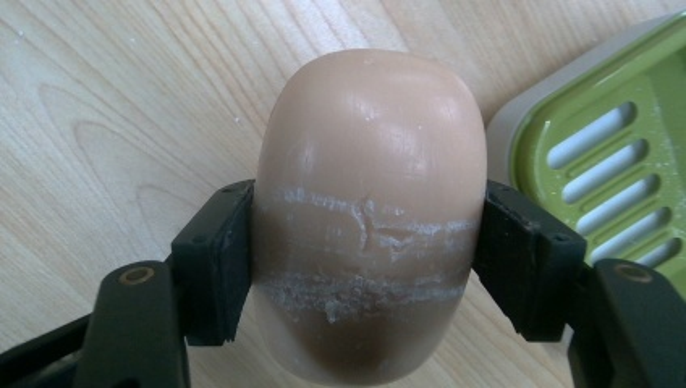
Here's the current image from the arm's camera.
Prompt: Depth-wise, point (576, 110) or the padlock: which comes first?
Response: not in the image

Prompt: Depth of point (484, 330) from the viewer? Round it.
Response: around 6 inches

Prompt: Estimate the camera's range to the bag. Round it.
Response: bag not found

